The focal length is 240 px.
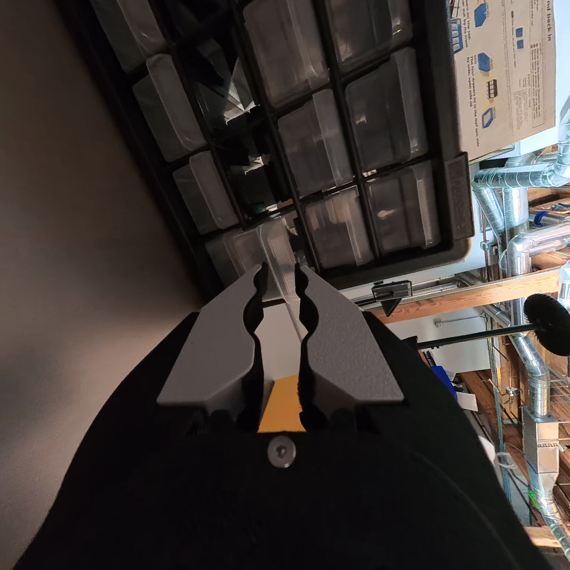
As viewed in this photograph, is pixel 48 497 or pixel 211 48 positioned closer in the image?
pixel 48 497

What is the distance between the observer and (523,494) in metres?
4.81

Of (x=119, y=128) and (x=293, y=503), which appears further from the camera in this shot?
(x=119, y=128)

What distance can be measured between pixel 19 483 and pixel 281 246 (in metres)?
0.17

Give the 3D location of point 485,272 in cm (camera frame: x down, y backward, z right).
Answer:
(-19.0, -377.9, 316.5)

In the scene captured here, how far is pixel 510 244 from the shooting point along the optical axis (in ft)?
8.66

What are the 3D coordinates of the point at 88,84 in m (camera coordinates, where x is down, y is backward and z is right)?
(-0.137, -0.164, -0.135)

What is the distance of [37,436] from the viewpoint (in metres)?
0.10

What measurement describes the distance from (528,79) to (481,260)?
4212mm

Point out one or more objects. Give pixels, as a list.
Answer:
- clear drawer (246, 256)

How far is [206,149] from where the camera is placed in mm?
175

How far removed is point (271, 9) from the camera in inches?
5.53

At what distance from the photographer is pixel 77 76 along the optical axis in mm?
157

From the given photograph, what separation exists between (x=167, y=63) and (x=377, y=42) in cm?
13.1

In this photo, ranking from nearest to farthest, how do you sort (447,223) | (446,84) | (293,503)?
(293,503) → (446,84) → (447,223)

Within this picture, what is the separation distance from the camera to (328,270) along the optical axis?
193mm

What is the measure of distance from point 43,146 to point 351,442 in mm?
196

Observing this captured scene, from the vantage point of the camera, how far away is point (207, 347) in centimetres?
7.9
